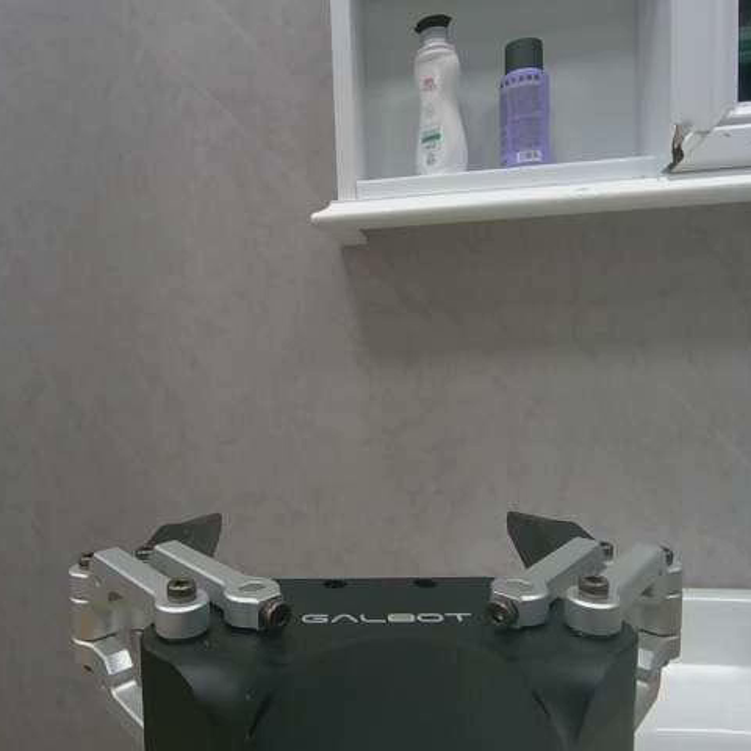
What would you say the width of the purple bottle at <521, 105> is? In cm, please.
Approx. 4.3 cm

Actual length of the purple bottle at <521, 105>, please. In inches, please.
Approx. 4.6 in

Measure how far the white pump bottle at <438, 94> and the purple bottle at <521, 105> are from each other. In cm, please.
Approx. 7.5 cm

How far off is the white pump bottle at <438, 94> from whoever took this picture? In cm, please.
Approx. 55.8 cm

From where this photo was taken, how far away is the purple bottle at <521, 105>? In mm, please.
Approx. 553 mm

